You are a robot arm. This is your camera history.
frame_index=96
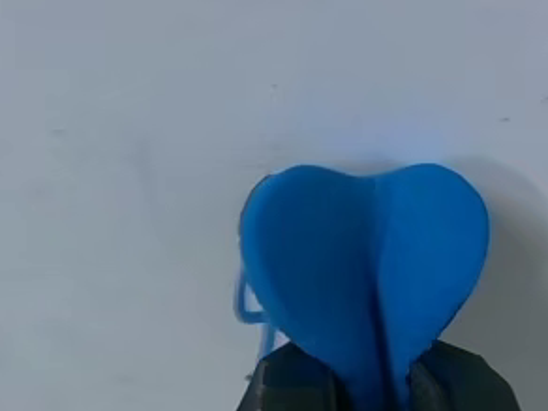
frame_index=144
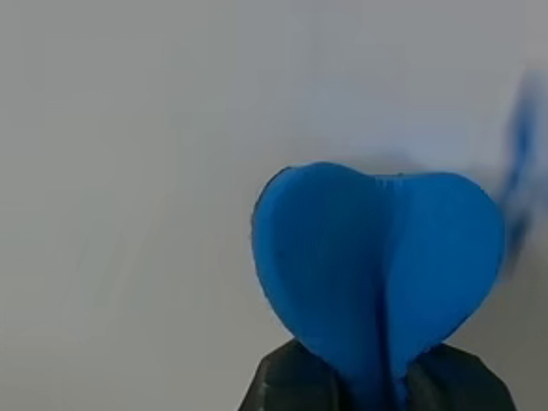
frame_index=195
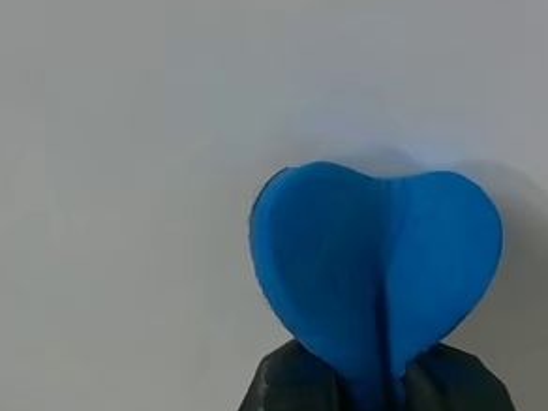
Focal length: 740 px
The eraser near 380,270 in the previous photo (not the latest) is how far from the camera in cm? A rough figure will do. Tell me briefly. Maybe 9cm.
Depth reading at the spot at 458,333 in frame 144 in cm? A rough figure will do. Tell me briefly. 11cm.
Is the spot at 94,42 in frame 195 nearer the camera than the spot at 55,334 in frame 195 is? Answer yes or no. Yes
